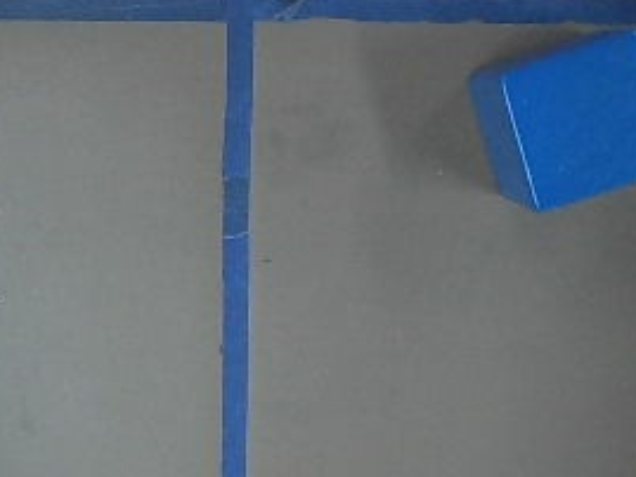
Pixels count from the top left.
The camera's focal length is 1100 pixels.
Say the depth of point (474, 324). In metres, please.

roughly 0.438 metres

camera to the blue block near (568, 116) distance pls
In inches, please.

roughly 14.8 inches

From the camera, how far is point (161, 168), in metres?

roughly 0.418 metres

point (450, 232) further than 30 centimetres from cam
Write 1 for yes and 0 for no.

1

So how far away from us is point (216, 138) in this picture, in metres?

roughly 0.418 metres

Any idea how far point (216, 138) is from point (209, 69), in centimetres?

roughly 2.5 centimetres

